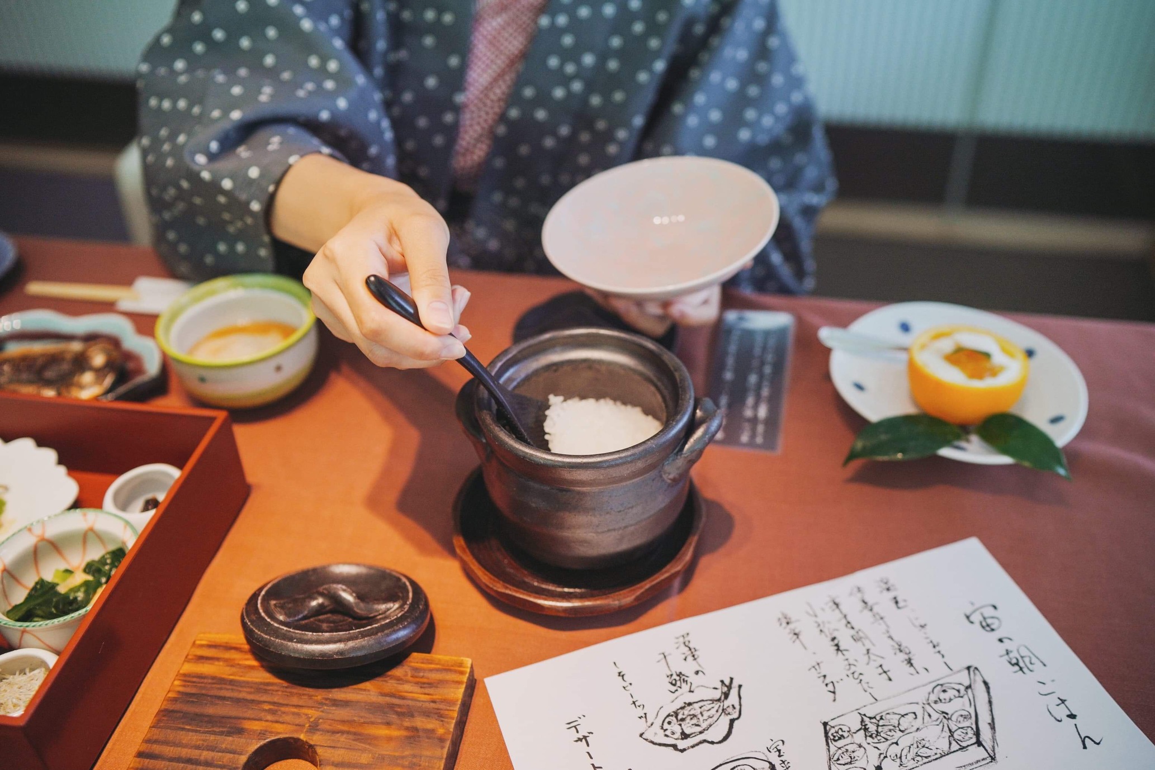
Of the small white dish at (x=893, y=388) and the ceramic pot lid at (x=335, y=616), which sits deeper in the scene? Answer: small white dish
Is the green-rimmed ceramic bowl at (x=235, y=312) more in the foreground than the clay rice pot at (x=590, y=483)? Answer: no
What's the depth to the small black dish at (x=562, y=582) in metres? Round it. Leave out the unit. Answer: 0.68
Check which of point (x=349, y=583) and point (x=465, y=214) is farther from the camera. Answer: point (x=465, y=214)
